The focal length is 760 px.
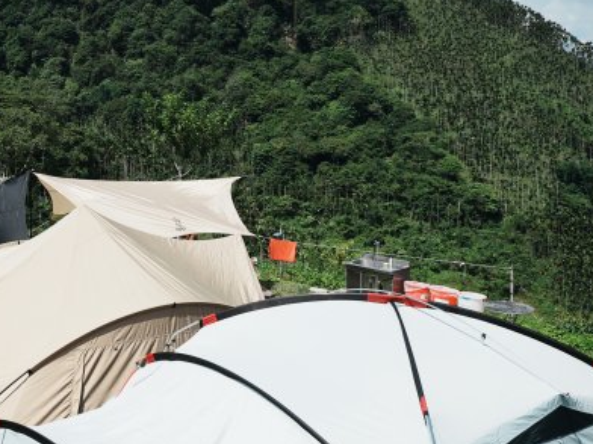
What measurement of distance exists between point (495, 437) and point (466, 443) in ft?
0.51

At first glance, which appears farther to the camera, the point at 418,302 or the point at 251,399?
the point at 418,302

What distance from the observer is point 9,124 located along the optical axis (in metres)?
30.4

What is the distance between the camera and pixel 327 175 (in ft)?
133

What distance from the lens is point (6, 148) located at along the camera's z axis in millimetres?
27280

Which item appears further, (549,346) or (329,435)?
(549,346)

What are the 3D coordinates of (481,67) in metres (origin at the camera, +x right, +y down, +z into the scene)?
(12.18, -10.76, 54.58)

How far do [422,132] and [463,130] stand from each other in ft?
9.22

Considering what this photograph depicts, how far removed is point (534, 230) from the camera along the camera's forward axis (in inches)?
1543

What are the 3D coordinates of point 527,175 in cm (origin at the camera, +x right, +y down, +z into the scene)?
(1245, -288, 4644)

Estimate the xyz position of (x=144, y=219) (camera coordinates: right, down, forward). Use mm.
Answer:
(-1587, -25, 7869)

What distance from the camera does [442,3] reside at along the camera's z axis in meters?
62.4

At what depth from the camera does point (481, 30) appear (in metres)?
60.0

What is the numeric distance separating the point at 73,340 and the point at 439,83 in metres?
48.8

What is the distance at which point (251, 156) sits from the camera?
4152 centimetres

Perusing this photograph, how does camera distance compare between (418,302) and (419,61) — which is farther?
(419,61)

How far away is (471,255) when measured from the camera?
35659 mm

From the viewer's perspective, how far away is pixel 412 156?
4383 centimetres

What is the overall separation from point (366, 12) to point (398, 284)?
2120 inches

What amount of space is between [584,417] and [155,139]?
62.8ft

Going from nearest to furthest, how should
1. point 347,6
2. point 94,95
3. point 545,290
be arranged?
1. point 545,290
2. point 94,95
3. point 347,6

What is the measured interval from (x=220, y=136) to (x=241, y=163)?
512 inches

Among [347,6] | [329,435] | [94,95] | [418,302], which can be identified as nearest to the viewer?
[329,435]
